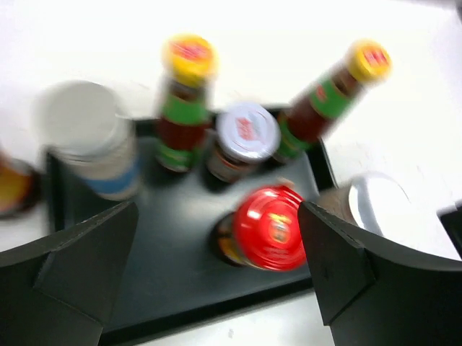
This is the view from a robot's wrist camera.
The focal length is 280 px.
* **fingertips → the red-lidded jar at (268, 228):** 7.8 cm
* **the black tray at (173, 259) left-right offset:** 5.5 cm to the left
* **the black tray at (173, 259) depth estimate:** 32.1 cm
